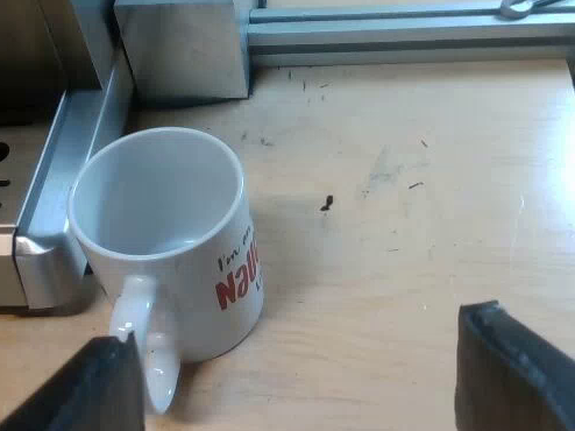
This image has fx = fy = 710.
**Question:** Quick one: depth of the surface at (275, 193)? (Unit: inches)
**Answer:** around 17.5 in

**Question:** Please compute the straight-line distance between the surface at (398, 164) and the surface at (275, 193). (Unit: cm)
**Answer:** around 8.1 cm

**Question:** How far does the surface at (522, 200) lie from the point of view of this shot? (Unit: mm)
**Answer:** around 426 mm

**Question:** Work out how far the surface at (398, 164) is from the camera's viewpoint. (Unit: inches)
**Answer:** around 17.8 in

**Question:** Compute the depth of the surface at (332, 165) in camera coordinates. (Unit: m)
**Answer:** around 0.456 m

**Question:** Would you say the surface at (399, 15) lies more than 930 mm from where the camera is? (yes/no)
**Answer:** no

